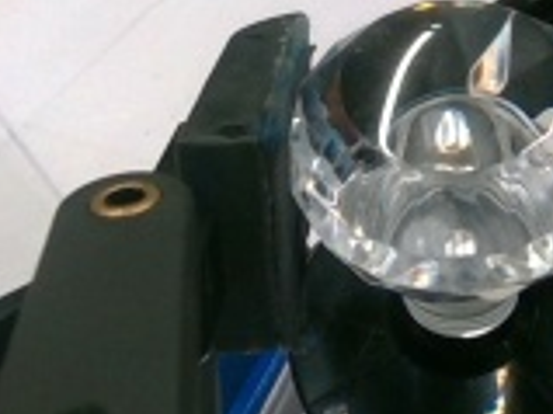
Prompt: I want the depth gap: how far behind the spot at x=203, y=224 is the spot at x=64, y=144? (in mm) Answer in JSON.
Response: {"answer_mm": 248}

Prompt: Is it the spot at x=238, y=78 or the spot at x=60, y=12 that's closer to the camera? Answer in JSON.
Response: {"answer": "spot at x=238, y=78"}

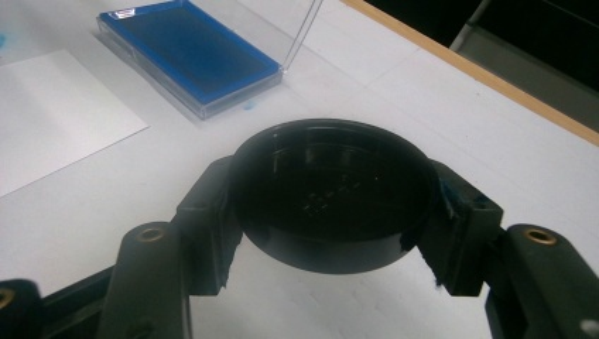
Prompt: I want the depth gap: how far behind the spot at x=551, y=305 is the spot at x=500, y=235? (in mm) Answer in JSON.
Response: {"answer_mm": 22}

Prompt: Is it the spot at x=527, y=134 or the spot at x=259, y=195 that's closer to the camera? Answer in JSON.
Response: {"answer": "spot at x=259, y=195"}

